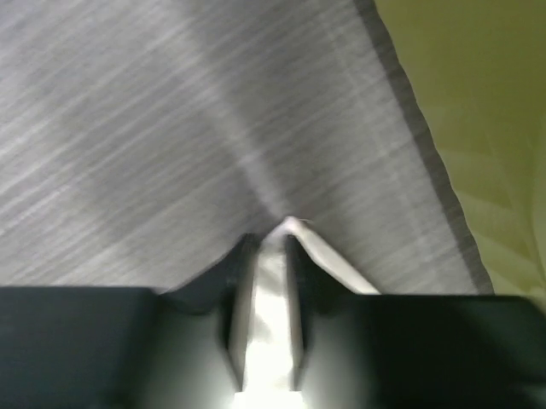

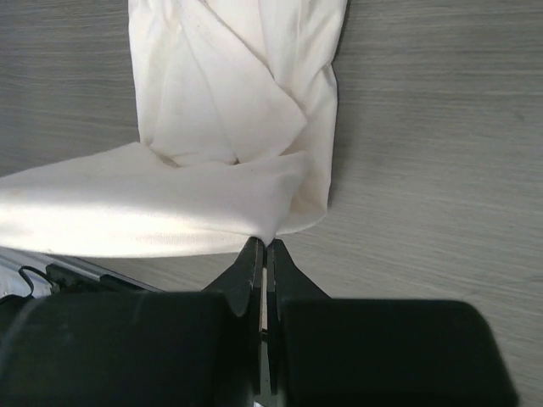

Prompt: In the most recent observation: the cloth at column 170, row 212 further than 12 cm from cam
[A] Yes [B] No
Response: [A] Yes

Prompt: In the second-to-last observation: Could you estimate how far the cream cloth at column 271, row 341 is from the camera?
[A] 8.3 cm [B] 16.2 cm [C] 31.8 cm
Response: [B] 16.2 cm

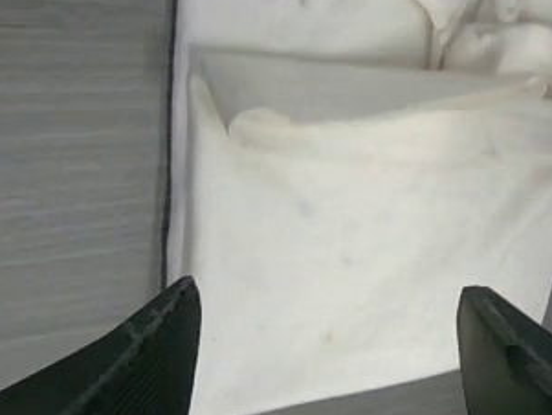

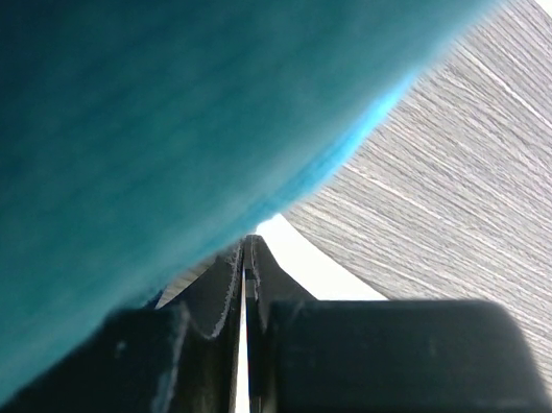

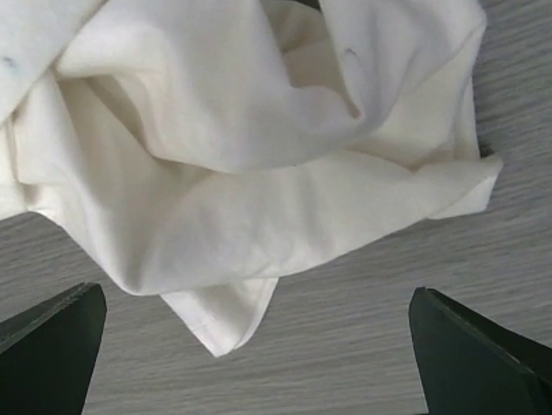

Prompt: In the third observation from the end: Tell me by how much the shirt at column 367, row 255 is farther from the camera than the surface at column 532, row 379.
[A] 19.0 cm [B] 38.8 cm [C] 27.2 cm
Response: [C] 27.2 cm

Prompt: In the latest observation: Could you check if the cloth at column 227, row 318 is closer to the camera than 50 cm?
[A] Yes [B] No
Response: [A] Yes

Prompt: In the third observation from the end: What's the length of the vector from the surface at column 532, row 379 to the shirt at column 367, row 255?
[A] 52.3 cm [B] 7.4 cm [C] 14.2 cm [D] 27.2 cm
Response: [D] 27.2 cm

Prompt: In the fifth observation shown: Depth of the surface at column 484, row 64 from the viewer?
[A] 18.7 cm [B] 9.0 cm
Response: [A] 18.7 cm

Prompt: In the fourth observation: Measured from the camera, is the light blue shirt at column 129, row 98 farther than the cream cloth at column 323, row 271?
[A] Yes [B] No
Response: [B] No

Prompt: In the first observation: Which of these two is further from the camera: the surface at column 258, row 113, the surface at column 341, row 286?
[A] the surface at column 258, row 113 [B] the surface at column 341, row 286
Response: [A] the surface at column 258, row 113

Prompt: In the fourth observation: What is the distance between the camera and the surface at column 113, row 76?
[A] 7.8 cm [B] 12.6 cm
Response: [B] 12.6 cm

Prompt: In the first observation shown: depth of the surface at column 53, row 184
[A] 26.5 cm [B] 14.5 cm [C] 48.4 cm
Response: [B] 14.5 cm

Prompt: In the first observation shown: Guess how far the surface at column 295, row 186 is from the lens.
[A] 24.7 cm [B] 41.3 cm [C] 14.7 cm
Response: [C] 14.7 cm

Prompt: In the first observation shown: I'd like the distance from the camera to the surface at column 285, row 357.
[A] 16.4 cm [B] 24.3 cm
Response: [A] 16.4 cm

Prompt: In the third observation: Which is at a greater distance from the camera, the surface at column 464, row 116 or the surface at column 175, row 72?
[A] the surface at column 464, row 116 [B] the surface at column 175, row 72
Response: [A] the surface at column 464, row 116

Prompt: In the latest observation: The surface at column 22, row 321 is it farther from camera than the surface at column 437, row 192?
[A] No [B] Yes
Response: [A] No

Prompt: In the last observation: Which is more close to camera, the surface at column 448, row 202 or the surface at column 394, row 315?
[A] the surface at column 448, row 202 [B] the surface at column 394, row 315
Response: [A] the surface at column 448, row 202

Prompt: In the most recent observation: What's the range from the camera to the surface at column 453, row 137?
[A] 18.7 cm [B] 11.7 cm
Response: [A] 18.7 cm

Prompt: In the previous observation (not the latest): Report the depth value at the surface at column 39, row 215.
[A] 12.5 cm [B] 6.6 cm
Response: [A] 12.5 cm

